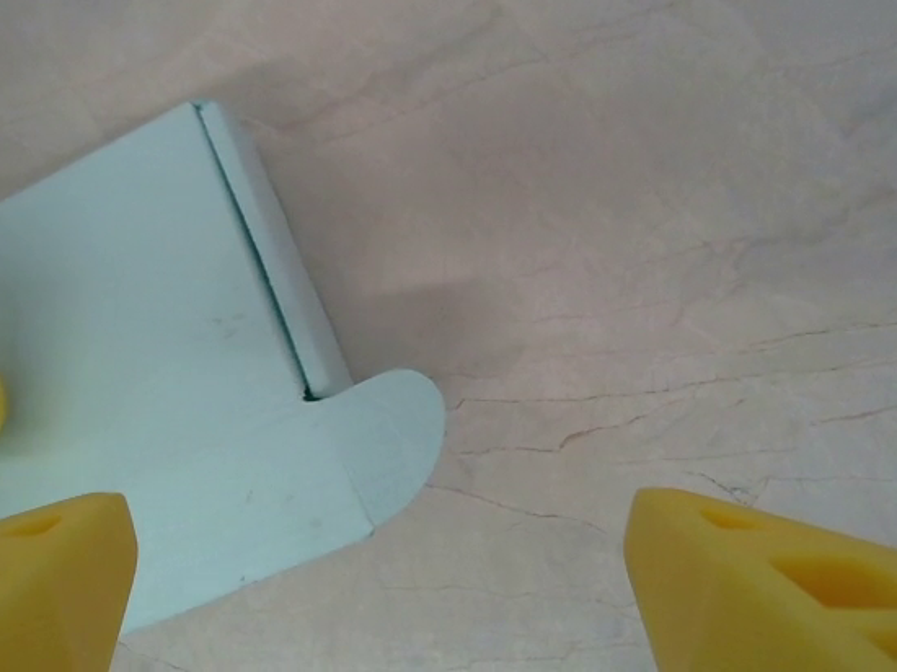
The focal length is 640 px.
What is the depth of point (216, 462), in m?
0.183
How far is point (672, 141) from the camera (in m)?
0.212
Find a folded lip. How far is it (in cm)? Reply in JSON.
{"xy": [269, 255], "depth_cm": 19.2}
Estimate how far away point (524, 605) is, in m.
0.203
